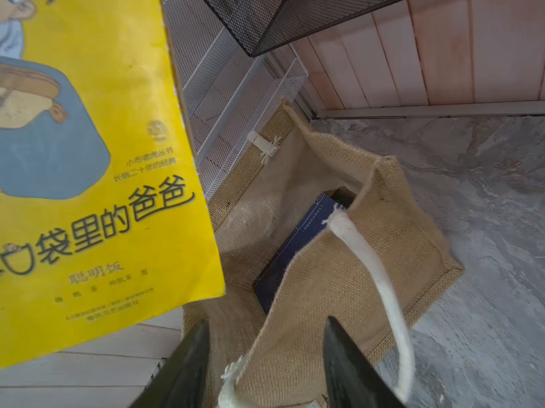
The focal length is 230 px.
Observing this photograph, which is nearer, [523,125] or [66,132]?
[66,132]

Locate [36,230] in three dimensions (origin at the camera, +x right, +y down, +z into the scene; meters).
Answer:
(-0.117, 0.012, 0.111)

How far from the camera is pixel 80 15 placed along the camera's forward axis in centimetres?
10.3

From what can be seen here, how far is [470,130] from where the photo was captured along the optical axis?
0.355 metres

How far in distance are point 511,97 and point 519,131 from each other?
73 millimetres

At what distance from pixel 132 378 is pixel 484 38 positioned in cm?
91.5

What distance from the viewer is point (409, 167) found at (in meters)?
0.392

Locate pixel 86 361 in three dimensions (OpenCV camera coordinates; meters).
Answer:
(-0.398, 0.315, 0.485)

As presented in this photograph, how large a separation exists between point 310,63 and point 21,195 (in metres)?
0.546

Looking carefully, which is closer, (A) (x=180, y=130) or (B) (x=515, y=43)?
(A) (x=180, y=130)

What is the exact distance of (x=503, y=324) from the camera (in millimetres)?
252

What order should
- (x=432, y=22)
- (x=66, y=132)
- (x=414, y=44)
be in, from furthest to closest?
(x=414, y=44), (x=432, y=22), (x=66, y=132)

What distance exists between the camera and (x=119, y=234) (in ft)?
0.393

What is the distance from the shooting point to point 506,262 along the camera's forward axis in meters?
0.271

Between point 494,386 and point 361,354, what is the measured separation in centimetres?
28.8

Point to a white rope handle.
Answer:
(380, 282)

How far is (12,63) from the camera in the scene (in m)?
0.100

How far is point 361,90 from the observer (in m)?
0.508
